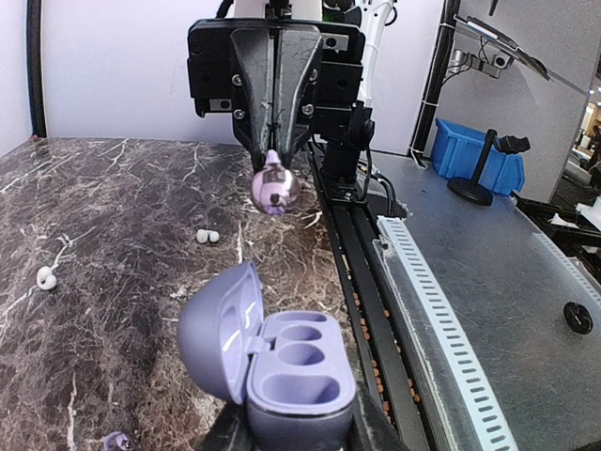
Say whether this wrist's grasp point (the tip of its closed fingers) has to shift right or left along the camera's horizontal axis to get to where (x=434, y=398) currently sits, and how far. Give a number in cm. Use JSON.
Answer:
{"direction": "right", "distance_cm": 11.9}

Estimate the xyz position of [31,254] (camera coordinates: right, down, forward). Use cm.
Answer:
(-31.6, 3.3, 30.0)

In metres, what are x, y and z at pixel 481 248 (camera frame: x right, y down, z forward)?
(0.301, 0.034, 0.454)

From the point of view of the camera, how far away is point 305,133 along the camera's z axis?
0.549 ft

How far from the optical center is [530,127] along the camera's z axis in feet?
3.075

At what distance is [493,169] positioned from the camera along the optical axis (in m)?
0.655

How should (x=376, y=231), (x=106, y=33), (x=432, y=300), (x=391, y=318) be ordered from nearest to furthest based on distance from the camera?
(x=391, y=318)
(x=432, y=300)
(x=376, y=231)
(x=106, y=33)

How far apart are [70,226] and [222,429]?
405 millimetres

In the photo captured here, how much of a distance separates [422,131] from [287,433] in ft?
2.669

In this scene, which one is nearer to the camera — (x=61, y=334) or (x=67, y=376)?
(x=67, y=376)

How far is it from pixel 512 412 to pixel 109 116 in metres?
0.934

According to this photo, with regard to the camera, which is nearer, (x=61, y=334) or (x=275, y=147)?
(x=275, y=147)

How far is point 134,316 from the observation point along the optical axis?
0.267 metres

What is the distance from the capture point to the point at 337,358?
8.0cm

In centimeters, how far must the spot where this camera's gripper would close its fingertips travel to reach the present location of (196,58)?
16.9

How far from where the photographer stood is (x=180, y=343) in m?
0.069

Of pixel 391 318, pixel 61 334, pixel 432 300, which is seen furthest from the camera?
pixel 432 300

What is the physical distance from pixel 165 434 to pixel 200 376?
17.7cm

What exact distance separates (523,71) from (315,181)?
925 mm

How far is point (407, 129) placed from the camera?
2.493 ft

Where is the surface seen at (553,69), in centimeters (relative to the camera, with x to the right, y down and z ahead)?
(89.9, -54.4, 76.1)

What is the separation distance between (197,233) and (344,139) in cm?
28.5

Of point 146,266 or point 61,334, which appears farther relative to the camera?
point 146,266

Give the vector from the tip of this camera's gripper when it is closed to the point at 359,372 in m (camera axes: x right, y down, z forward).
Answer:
(0.055, 0.070, 0.161)

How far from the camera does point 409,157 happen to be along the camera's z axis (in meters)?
0.785

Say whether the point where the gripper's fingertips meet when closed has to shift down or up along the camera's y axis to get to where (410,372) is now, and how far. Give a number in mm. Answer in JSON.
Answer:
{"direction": "down", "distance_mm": 78}

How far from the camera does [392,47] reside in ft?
2.123
